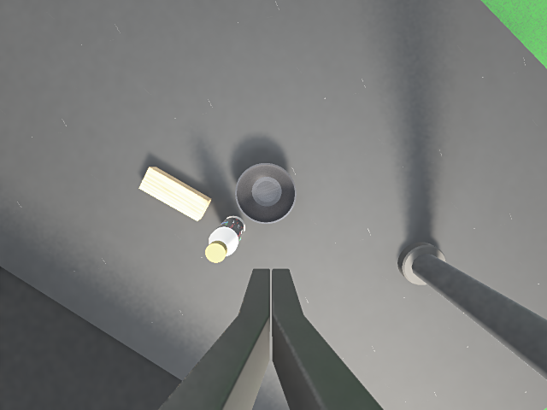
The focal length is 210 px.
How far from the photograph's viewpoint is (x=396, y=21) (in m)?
0.37

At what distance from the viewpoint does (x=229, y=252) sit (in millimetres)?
335

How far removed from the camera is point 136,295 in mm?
474

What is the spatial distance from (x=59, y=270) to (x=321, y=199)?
600 millimetres

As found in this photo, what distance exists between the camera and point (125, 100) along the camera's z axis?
15.72 inches

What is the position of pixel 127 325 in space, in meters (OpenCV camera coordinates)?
(-0.342, 0.284, 0.489)

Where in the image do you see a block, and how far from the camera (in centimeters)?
(174, 193), 40.6 centimeters

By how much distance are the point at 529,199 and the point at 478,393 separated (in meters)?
0.48

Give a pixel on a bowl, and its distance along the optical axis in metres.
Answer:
[266,193], 0.424 metres

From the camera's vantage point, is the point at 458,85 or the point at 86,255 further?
the point at 86,255

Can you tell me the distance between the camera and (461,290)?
0.32m

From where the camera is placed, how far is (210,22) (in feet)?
1.23

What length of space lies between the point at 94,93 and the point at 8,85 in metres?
0.16

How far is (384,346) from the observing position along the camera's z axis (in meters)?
0.49

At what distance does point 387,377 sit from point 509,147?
573 millimetres

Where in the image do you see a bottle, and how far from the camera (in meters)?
(225, 238), 0.328 meters

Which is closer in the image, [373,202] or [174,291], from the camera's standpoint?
[373,202]

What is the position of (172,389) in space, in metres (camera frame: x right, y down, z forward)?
(-0.241, 0.438, 0.495)

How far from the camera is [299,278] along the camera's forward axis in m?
0.46
